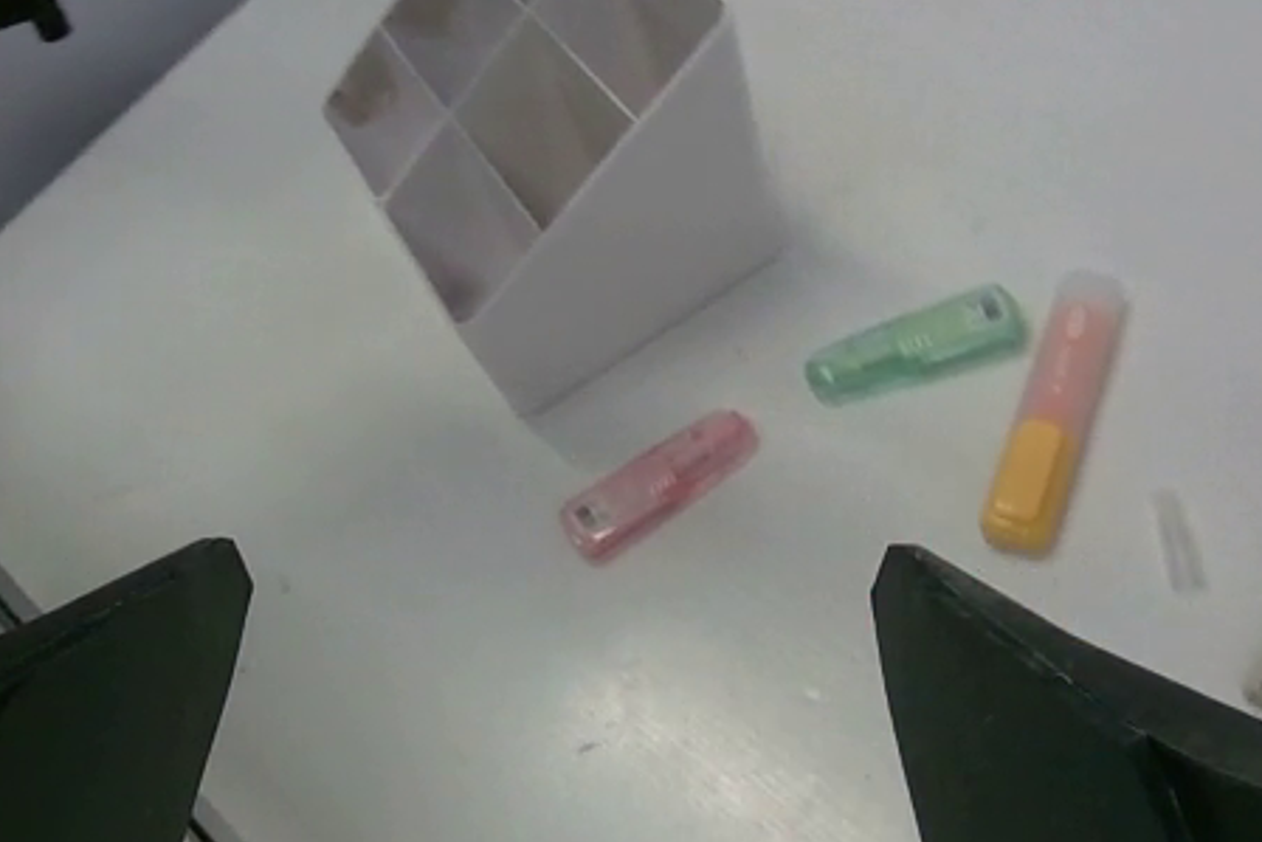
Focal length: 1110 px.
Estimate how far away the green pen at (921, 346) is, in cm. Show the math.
Real size ~ 8.2 cm
Opposite edges: (813, 385), (1017, 313)
Apparent size = sqrt((1017 - 813)**2 + (385 - 313)**2) = 216 px
Distance = focal length * real size / apparent size = 1110 * 8.2 / 216 = 42.1 cm
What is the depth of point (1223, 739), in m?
0.08
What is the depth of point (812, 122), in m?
0.53
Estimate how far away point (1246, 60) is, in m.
0.47
